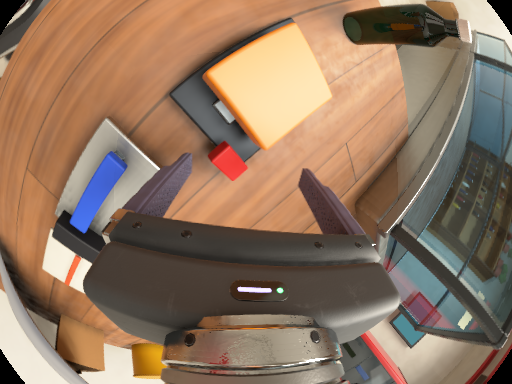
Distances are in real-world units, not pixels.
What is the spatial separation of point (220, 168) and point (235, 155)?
2.5cm

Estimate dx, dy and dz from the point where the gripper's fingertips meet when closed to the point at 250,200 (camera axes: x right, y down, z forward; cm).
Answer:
(0.1, 4.1, 10.3)

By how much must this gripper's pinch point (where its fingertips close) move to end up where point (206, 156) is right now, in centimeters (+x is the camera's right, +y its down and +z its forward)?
(-5.8, -2.3, 3.5)

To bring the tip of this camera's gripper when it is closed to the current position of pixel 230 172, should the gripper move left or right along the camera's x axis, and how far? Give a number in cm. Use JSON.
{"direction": "left", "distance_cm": 2.3}

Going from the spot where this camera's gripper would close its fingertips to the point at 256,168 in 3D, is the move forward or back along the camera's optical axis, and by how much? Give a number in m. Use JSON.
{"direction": "forward", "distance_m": 0.076}

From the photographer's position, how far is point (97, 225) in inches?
7.84

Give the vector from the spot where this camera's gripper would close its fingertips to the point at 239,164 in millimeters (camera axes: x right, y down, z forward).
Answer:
(-11, -10, 28)

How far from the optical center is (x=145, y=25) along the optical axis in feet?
0.392

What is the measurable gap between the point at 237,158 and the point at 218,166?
0.027 meters

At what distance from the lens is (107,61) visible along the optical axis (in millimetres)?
123

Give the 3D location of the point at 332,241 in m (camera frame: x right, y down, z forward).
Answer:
(0.037, 0.024, 0.080)

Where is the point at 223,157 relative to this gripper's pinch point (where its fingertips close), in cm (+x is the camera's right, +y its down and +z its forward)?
(-2.9, -1.5, 0.5)

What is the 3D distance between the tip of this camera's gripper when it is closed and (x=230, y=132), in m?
0.058

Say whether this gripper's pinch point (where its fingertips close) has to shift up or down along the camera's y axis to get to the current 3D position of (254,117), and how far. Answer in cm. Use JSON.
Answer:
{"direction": "up", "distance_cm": 5.1}

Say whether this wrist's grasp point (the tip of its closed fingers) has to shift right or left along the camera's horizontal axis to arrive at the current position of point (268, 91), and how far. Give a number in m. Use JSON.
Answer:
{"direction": "right", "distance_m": 0.023}

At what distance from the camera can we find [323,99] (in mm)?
193

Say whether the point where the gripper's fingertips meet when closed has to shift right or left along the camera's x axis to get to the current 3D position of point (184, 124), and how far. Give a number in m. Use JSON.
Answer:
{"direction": "left", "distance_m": 0.081}

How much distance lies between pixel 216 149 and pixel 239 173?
5.1 cm

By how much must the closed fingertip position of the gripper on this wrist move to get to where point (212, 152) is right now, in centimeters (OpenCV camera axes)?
(-4.2, -2.2, 0.5)

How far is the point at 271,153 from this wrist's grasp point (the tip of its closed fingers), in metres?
0.088
